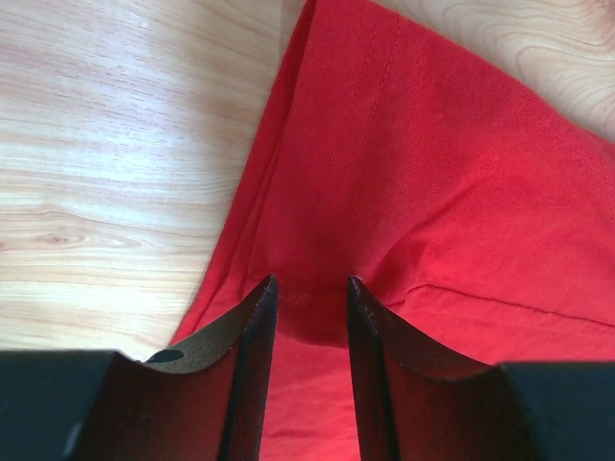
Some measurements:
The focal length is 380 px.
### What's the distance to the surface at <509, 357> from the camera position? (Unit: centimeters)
25.2 cm

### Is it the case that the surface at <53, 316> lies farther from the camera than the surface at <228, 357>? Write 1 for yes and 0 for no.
1

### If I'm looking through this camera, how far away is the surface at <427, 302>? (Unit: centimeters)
19.0 cm

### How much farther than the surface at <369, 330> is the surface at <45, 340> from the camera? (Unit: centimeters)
7.2 cm

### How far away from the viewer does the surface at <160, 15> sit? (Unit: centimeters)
10.0 cm

